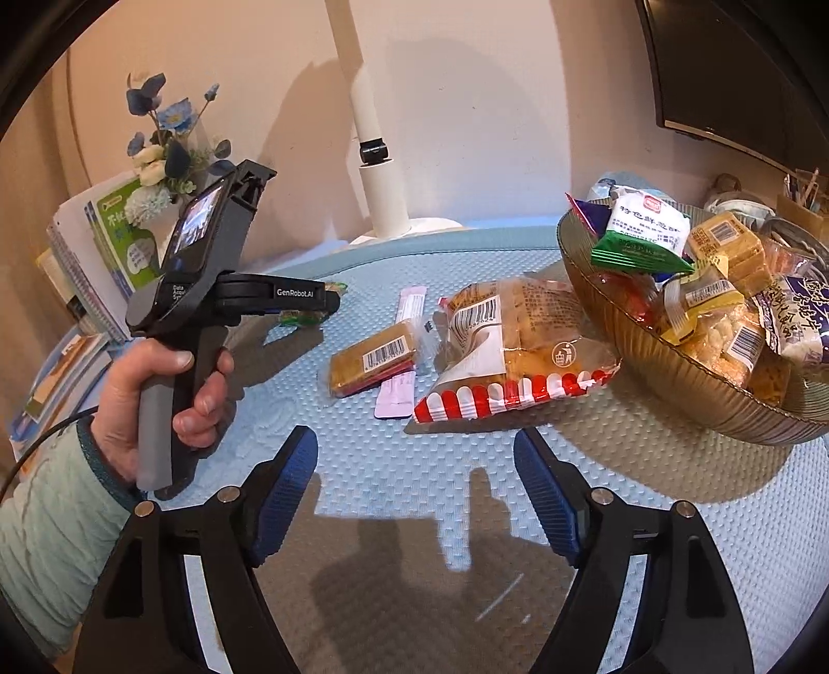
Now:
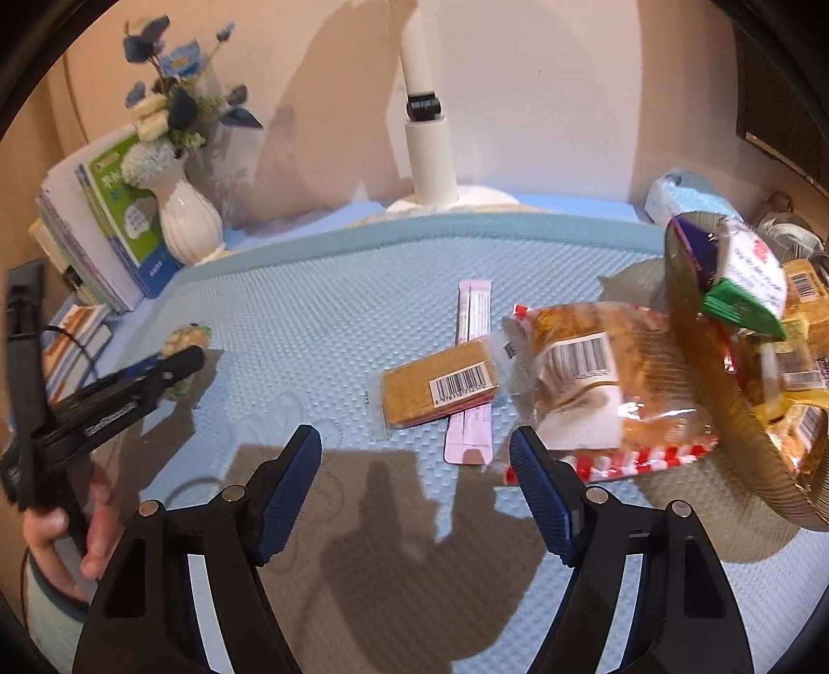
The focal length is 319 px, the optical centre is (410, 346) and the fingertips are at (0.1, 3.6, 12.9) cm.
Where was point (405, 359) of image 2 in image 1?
[348, 345]
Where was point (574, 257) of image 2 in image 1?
[505, 259]
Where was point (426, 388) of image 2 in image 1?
[360, 361]
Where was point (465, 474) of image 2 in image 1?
[391, 427]
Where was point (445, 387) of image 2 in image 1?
[374, 357]
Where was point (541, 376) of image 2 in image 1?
[449, 338]
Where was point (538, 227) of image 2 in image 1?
[473, 240]
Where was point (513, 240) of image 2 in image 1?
[450, 253]
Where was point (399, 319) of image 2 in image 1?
[350, 322]
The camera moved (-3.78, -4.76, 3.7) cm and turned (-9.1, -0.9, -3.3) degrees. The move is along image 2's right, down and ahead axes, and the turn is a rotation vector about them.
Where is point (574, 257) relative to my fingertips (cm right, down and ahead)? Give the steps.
Match in image 1: (505, 259)
Lens distortion: too large to triangulate
Depth by eye ≈ 23.8 cm
Right of the camera ≈ 13.9 cm
Down from the camera ≈ -7.5 cm
Offset = (right, down, depth) - fingertips = (13.9, -7.5, 23.8) - (0.1, 3.6, 12.9) = (13.8, -11.1, 10.9) cm
Would closing now pinch that exact spot? no
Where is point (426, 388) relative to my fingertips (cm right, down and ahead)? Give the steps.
Match in image 1: (360, 361)
Lens distortion: small
Without the rotation = (360, 361) rotated by (9.1, 0.9, 3.3) degrees = (366, 307)
Shift in y = 307 - 388 = -81 px
Pixels from centre = 307 - 346 = -39 px
Depth = (focal length · move down - pixels from centre · move ahead) / shift = (319 · (-4.76) - (-39) · 3.7) / (-81) = (-1518.44 - (-144.3)) / (-81) = -1374.14 / (-81) = 17.0 cm
Right of the camera = (x - centre x) · depth / focal length = (426 - 410) · 17.0 / 319 = 0.9 cm
Down from the camera = (y - centre y) · depth / focal length = (388 - 346) · 17.0 / 319 = 2.2 cm
Offset = (right, down, depth) - fingertips = (0.9, 2.2, 17.0) - (0.1, 3.6, 12.9) = (0.8, -1.4, 4.1) cm
Would closing now pinch that exact spot? no
